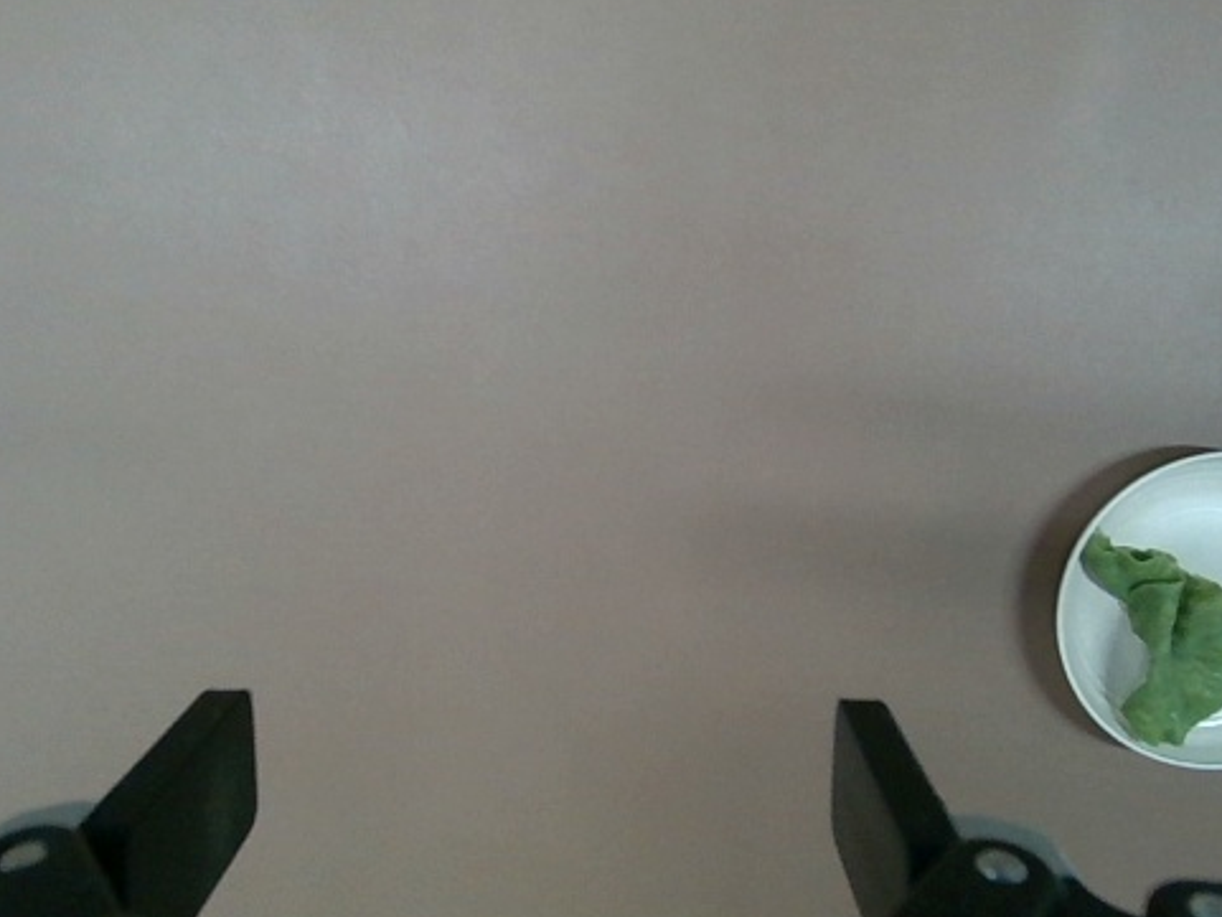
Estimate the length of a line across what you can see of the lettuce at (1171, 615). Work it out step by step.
True size ≈ 11.1 cm
Endpoints: (1154, 549), (1199, 723)
Size in pixels = √((1199 - 1154)² + (723 - 549)²) = 180 px
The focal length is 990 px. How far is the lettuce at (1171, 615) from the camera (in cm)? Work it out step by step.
Distance from the camera = focal length × true size / size in pixels = 990 × 11.1 / 180 = 61.0 cm
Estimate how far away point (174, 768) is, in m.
0.125
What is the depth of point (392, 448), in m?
0.615
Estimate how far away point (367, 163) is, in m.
0.595
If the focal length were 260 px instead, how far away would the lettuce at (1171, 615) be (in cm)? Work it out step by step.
Distance from the camera = focal length × true size / size in pixels = 260 × 11.1 / 180 = 16.0 cm
